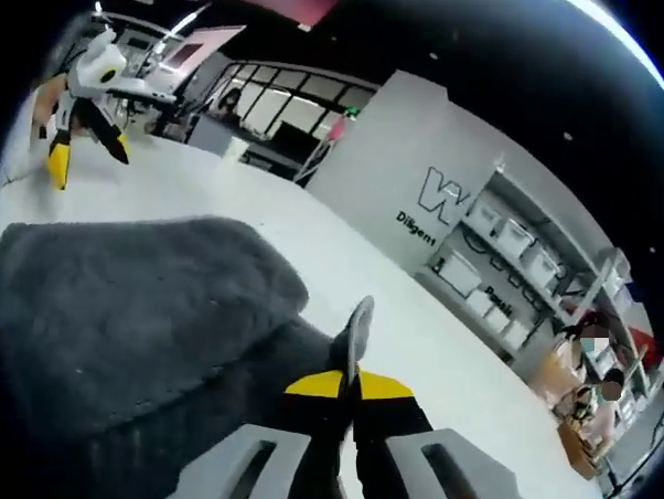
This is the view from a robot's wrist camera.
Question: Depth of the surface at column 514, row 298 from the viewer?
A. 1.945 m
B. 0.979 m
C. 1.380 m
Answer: A

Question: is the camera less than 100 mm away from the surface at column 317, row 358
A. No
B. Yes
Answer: A

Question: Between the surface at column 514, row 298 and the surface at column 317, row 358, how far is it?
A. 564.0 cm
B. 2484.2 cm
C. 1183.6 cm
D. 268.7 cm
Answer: D

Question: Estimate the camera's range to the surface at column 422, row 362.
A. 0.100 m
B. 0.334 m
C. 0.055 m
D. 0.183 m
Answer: B

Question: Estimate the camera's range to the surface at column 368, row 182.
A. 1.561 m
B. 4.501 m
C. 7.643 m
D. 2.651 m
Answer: D

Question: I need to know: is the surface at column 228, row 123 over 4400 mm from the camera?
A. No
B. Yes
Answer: A

